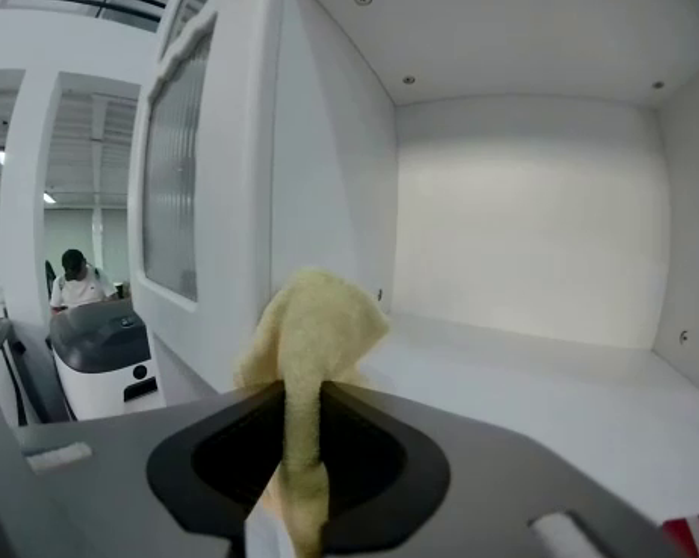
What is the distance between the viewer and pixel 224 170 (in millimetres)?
104

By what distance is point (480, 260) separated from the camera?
280 mm

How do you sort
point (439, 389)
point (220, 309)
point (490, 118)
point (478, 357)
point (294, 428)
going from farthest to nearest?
1. point (490, 118)
2. point (478, 357)
3. point (439, 389)
4. point (220, 309)
5. point (294, 428)

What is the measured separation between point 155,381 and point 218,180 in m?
0.891

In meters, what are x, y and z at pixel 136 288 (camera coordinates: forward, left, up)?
(0.228, 0.282, -0.014)

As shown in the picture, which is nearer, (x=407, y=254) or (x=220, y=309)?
(x=220, y=309)

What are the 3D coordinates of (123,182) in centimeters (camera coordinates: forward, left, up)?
(242.2, 356.8, 158.6)

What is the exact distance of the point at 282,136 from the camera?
11.2 cm

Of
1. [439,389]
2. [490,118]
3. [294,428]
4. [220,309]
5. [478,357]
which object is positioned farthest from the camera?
[490,118]

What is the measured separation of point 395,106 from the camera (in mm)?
290

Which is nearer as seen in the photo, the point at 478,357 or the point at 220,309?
the point at 220,309

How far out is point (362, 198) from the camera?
21.2cm

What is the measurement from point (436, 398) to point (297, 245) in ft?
0.455

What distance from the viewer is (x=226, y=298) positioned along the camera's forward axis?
11.5cm

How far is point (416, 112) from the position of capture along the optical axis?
0.283 meters

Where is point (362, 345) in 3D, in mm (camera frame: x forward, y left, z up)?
(121, -7, -35)

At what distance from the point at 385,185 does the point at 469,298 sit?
0.180 m

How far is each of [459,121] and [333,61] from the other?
0.650 feet

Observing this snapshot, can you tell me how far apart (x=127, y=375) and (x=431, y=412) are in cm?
91.1

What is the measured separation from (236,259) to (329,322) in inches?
2.24

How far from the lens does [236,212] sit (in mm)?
102

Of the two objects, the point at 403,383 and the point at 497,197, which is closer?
the point at 403,383

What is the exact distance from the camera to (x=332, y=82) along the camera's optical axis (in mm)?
148
